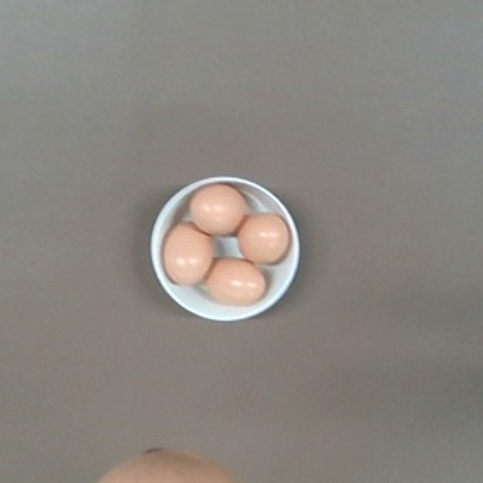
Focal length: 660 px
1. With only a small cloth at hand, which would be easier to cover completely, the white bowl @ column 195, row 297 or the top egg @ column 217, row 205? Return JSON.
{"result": "the top egg"}
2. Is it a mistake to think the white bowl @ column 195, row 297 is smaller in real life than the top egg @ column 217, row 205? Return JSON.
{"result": "yes"}
